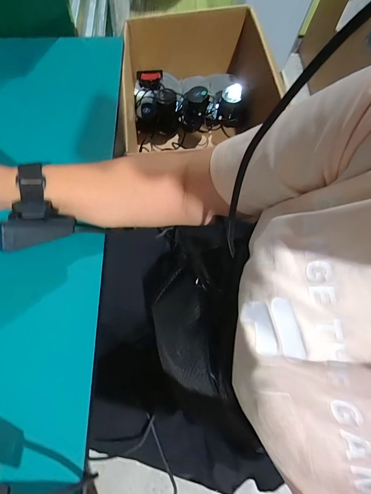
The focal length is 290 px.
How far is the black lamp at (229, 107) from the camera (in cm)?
96.6
